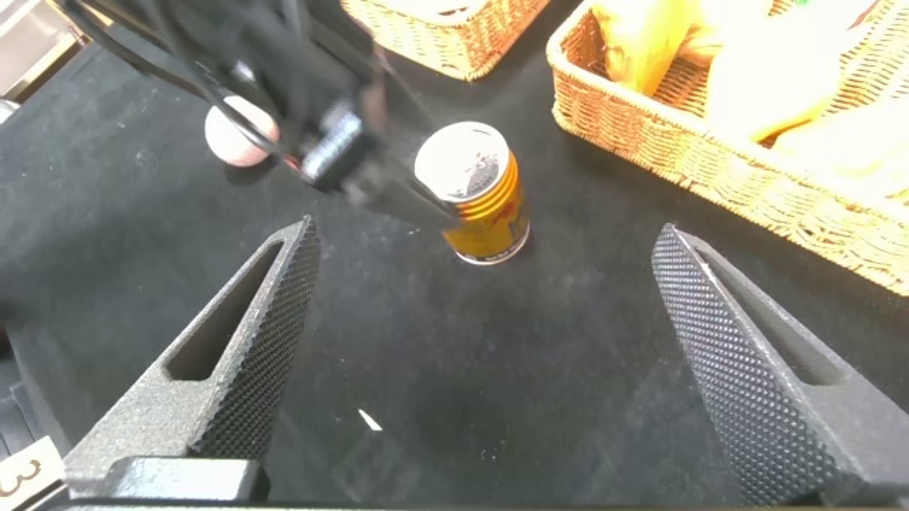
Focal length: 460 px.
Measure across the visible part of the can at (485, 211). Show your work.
Real size: about 10.7 cm
Opposite edges: (446, 126), (508, 259)
Size in pixels = sqrt((508 - 446)^2 + (259 - 126)^2) = 147 px
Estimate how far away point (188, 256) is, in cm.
44.2
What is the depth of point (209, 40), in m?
0.203
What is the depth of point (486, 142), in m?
0.288
